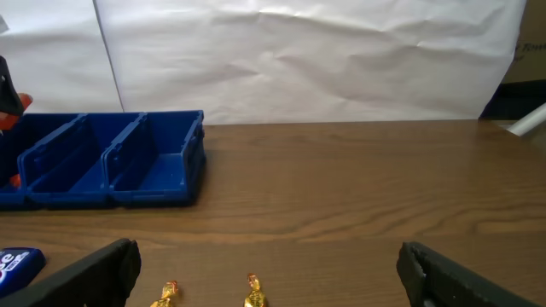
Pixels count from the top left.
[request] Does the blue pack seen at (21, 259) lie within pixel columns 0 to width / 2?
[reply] yes
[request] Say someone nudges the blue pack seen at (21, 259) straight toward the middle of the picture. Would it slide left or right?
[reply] right
